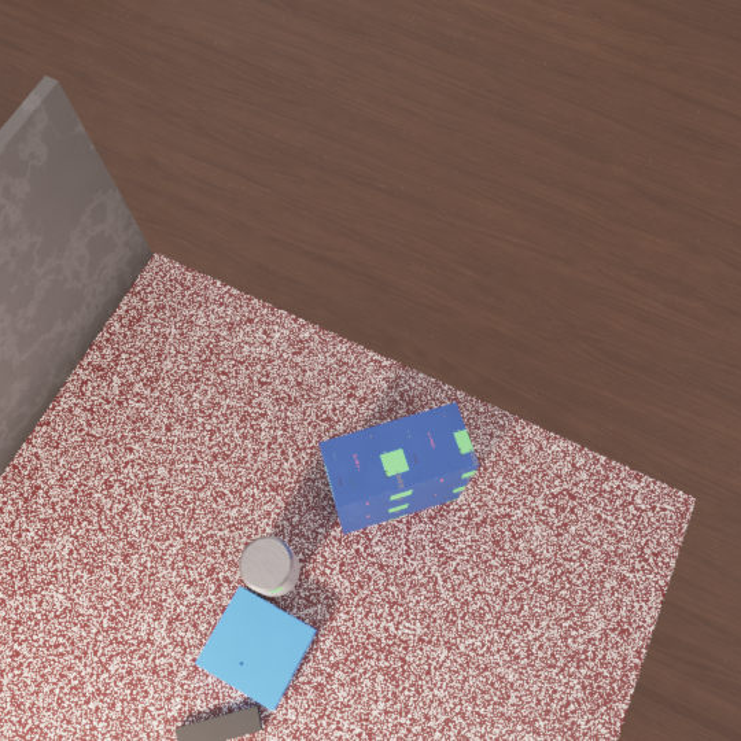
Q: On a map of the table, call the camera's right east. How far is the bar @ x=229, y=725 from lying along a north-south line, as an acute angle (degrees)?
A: 75 degrees
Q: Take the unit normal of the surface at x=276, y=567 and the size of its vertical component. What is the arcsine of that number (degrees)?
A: 90 degrees
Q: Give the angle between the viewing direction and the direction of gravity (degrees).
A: 21 degrees
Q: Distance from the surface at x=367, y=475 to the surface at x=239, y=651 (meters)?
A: 0.333 m
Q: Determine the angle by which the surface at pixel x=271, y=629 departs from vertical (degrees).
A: 90 degrees
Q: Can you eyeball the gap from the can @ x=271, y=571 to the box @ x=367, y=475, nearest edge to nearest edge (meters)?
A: 0.078 m
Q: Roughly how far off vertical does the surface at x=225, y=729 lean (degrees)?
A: 90 degrees
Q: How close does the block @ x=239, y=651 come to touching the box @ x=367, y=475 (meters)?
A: 0.138 m
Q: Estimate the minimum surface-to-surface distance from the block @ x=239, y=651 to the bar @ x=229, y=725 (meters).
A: 0.008 m
